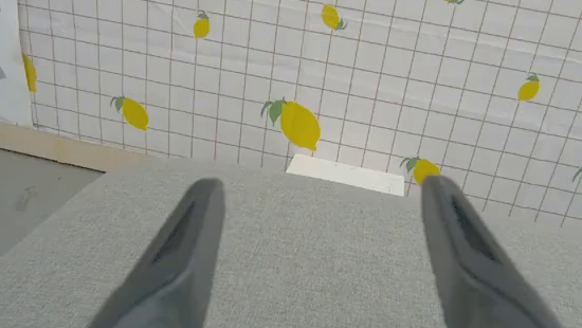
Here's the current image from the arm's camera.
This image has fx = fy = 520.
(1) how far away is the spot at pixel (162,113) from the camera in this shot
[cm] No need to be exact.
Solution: It's about 104cm away.
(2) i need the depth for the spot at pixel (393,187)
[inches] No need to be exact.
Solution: It's roughly 37in from the lens.
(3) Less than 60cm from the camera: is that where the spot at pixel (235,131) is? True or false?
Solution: False.
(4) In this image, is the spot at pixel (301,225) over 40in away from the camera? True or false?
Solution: False.
